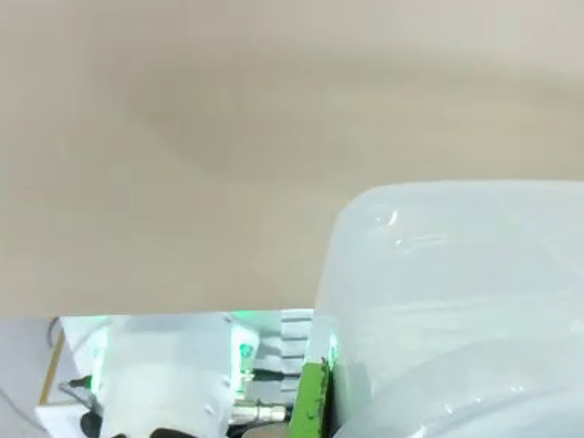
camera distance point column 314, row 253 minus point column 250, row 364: -8 inches
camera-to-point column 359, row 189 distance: 14 inches
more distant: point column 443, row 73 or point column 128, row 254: point column 128, row 254
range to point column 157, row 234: 14 inches
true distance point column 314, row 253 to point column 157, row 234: 4 inches
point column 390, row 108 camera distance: 12 inches
